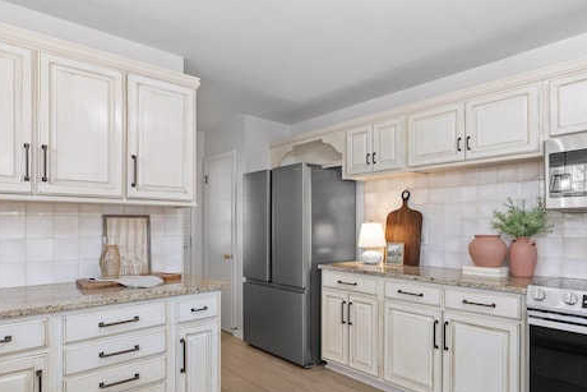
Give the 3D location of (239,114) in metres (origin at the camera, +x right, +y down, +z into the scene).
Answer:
(-0.61, -0.90, 4.29)

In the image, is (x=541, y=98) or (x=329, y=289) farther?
(x=329, y=289)

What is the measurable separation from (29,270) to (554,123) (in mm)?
3212

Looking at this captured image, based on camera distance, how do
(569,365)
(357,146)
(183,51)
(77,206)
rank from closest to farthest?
(569,365)
(77,206)
(183,51)
(357,146)

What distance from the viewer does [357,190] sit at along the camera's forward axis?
3.85 m

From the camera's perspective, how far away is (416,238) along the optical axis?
3.30 metres

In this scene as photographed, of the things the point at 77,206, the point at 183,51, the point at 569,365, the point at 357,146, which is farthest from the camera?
the point at 357,146

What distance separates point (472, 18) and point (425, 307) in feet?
6.05

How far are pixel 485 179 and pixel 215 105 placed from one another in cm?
261

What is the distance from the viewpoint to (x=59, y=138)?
2.04 metres

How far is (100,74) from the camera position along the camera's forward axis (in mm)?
2190

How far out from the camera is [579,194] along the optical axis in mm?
2206

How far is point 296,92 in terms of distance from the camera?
11.9 feet

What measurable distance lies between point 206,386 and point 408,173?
223 centimetres

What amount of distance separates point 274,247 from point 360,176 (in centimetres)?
104

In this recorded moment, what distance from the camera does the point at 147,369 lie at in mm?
1944

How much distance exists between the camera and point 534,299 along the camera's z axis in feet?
6.91

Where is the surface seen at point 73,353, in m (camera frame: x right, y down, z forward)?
(-1.04, 0.74, 1.72)

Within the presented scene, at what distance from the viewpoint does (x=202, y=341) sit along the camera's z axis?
2.17 meters

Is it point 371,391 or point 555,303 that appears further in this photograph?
point 371,391

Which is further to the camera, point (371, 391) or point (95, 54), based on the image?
point (371, 391)

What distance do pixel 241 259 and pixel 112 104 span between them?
2.45m

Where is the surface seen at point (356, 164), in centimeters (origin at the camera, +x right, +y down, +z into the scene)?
(56, -28, 345)
